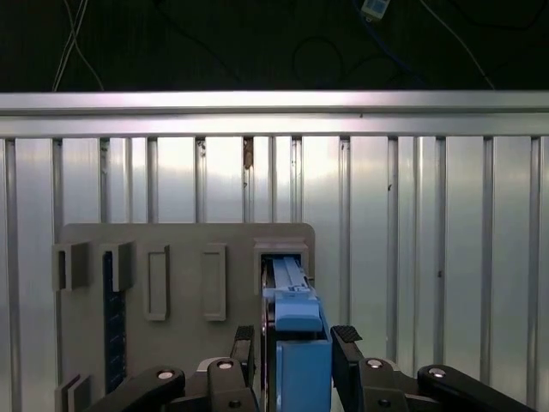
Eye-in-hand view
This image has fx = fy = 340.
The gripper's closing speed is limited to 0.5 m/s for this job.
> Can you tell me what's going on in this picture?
A black gripper has its fingers on either side of a blue part at the edge of a grey plate, which rests on a ribbed metal surface.
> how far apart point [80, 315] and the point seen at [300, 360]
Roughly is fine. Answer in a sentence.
They're about 0.23 m apart.
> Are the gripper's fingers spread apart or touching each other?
Spread apart
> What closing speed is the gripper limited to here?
The gripper's closing speed is limited to 0.5 m/s.
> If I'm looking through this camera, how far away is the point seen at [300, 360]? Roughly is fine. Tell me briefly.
0.12 m from the camera.
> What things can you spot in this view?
I can see a black gripper, a blue part, a grey plate with slots and brackets, a ribbed metal surface, and some cables in the dark background.
